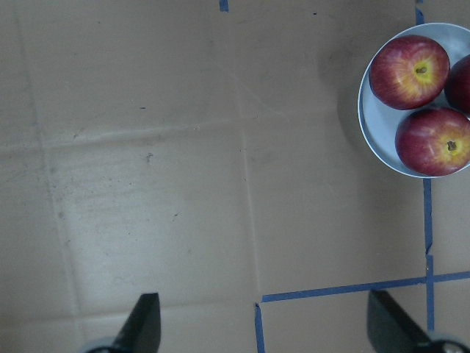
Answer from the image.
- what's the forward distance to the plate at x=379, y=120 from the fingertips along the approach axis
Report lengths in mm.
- 273 millimetres.
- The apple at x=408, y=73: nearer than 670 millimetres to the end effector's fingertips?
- Yes.
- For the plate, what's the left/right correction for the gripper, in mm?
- 162 millimetres right.
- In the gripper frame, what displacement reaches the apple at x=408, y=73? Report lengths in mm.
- 164 millimetres right; 145 millimetres up; 209 millimetres forward.
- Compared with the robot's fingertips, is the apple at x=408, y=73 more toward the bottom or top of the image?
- Top.
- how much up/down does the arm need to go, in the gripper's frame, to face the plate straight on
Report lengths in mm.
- 100 millimetres up.
